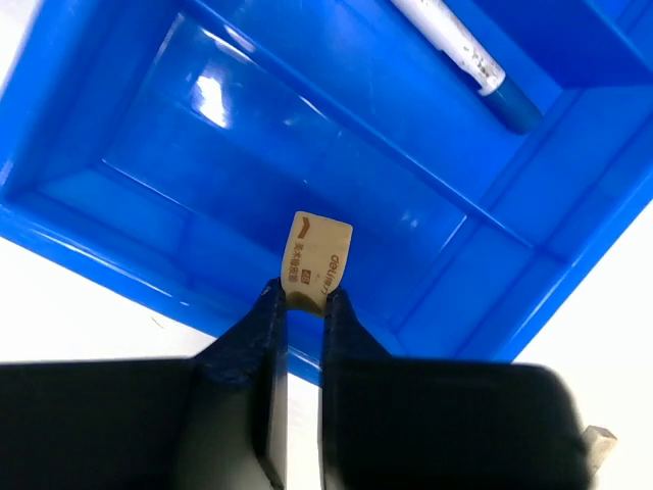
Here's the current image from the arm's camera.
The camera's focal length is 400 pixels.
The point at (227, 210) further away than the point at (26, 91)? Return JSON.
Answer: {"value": true}
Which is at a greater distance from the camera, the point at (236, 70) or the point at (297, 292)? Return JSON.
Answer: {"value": "point at (236, 70)"}
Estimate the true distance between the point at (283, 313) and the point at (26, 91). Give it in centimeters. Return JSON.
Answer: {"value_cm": 9.3}
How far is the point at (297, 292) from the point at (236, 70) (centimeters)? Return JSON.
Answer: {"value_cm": 11.6}
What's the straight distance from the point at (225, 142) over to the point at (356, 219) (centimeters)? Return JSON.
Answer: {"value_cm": 7.9}
